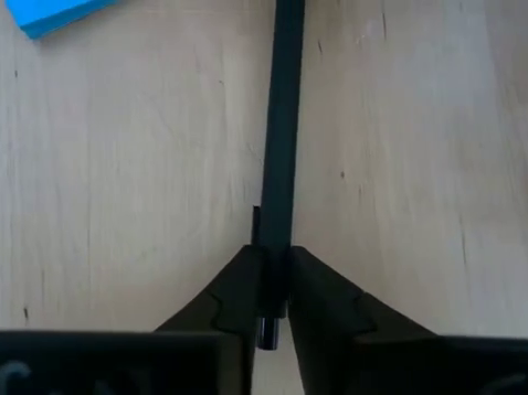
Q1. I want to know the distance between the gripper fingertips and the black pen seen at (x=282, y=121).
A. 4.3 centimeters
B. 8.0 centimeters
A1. A

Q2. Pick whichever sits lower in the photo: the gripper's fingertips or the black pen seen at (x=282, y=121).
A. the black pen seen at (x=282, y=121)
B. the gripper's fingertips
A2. B

